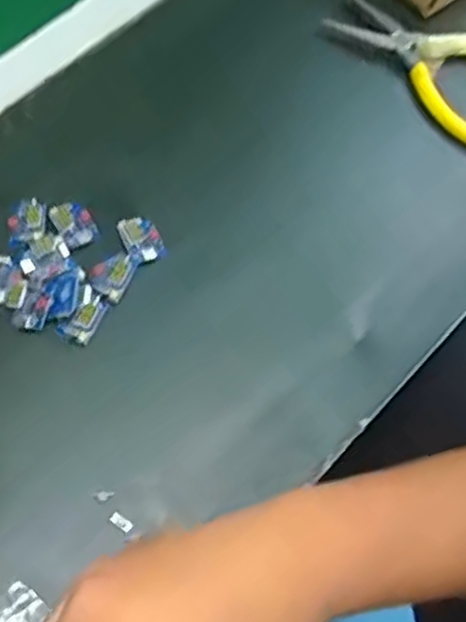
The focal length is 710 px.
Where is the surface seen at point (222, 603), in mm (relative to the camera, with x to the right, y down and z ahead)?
(-4, 115, 269)

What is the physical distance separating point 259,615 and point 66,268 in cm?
23.7

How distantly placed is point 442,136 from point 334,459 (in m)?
0.254

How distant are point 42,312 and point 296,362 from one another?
0.511ft

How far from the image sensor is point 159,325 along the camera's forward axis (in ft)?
1.491

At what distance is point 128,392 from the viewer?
45.5 centimetres

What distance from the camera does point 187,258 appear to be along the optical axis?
45.9 centimetres

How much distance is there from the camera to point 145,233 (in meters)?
0.429

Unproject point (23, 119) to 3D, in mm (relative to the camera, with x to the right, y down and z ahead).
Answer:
(-139, -125, 466)

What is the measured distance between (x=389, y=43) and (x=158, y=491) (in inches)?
14.03

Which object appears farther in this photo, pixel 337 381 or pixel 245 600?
pixel 337 381

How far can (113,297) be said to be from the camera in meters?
0.412

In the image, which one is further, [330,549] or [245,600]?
[330,549]

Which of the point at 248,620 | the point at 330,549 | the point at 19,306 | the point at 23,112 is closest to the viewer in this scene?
the point at 248,620

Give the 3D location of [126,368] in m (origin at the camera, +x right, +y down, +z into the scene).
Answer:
(-0.070, 0.038, 0.456)

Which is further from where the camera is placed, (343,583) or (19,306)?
(19,306)

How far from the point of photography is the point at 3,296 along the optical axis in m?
0.403

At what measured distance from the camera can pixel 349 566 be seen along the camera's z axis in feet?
0.977

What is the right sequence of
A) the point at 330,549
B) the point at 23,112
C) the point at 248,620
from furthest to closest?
the point at 23,112, the point at 330,549, the point at 248,620

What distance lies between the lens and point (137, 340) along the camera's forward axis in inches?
17.92

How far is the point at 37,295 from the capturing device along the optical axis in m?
0.406

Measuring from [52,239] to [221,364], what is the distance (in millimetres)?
130

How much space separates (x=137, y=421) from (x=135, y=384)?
24mm
